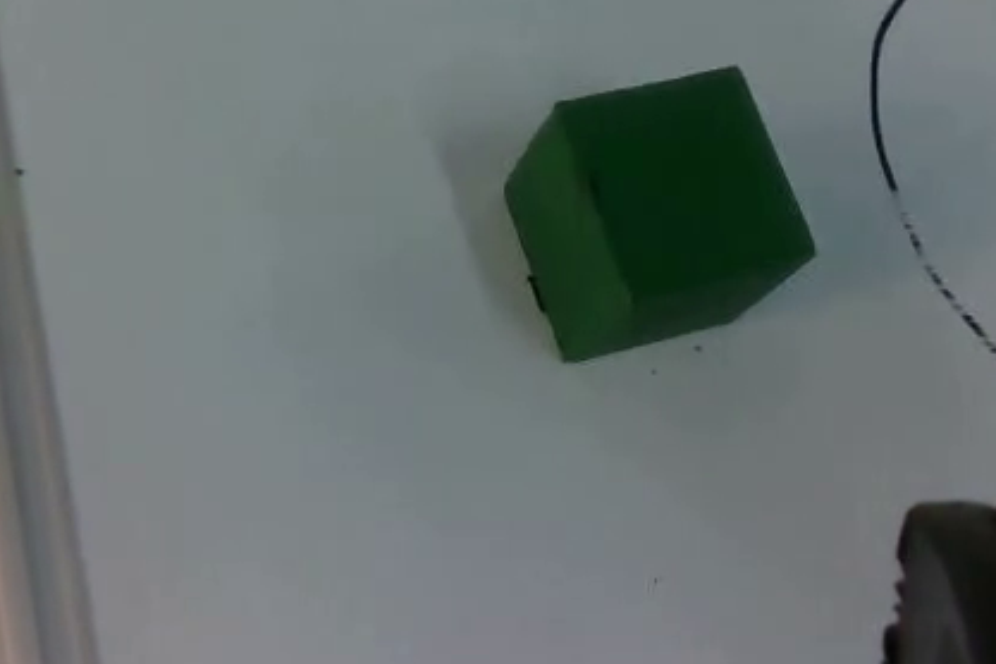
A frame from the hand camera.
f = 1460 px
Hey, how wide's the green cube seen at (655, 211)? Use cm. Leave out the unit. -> 6.6
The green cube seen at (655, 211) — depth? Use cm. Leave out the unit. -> 32.4
